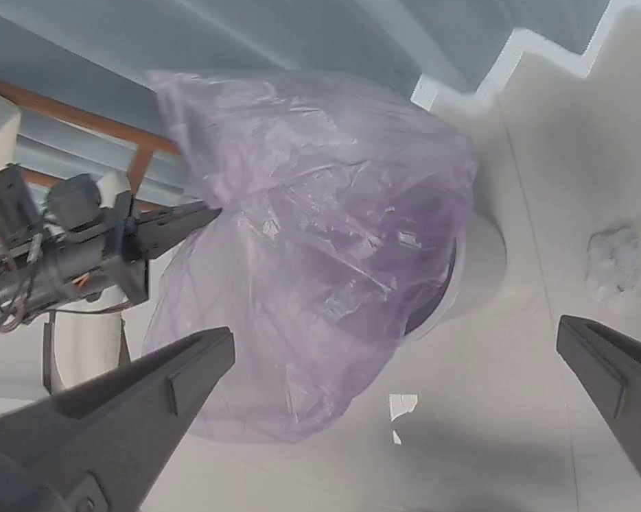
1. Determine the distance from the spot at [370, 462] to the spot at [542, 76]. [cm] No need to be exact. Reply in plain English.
The real-world distance between the spot at [370, 462] and the spot at [542, 76] is approximately 78 centimeters.
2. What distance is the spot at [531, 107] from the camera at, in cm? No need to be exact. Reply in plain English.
The spot at [531, 107] appears at a camera distance of 48 centimeters.
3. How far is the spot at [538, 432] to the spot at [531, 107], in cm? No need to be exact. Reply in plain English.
The actual distance between the spot at [538, 432] and the spot at [531, 107] is close to 52 centimeters.
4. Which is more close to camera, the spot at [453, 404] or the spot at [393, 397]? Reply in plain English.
Comparing the spot at [453, 404] and the spot at [393, 397], the smaller distance from the camera belongs to the spot at [453, 404].
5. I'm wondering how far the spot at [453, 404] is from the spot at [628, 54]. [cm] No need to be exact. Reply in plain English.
The distance from the spot at [628, 54] to the spot at [453, 404] is 63 centimeters.
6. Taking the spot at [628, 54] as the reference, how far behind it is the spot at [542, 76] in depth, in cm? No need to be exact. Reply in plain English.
Compared with the spot at [628, 54], the spot at [542, 76] is farther from the lens by 11 centimeters.
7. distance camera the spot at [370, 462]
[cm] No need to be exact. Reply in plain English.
In camera coordinates, the spot at [370, 462] has a depth of 67 centimeters.
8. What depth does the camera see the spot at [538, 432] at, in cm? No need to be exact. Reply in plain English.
The estimated depth of the spot at [538, 432] from the camera is 45 centimeters.
